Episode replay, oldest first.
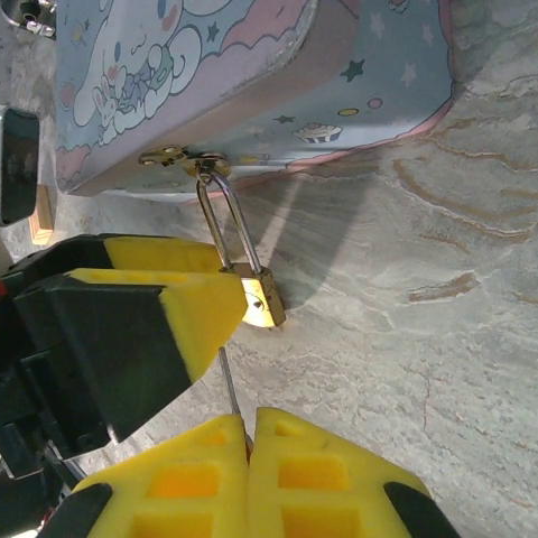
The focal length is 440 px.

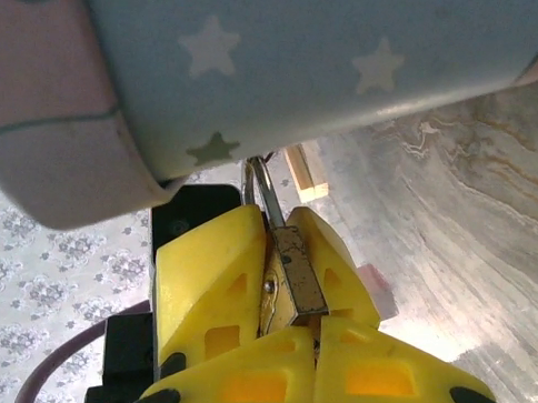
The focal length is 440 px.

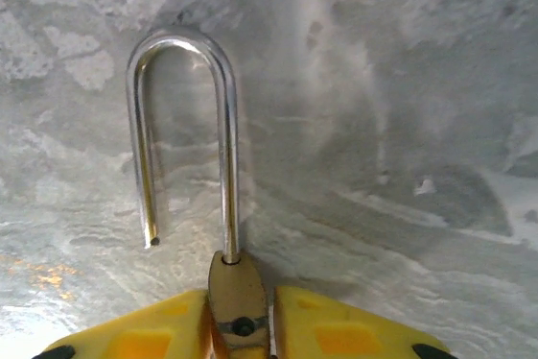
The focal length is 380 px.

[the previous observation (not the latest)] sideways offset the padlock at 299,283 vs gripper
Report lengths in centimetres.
0.3 cm left.
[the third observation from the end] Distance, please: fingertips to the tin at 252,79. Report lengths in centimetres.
About 8.4 cm.
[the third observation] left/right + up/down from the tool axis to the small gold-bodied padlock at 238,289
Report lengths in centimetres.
0.1 cm left; 1.1 cm up.
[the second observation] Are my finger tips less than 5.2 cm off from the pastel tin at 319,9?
No.
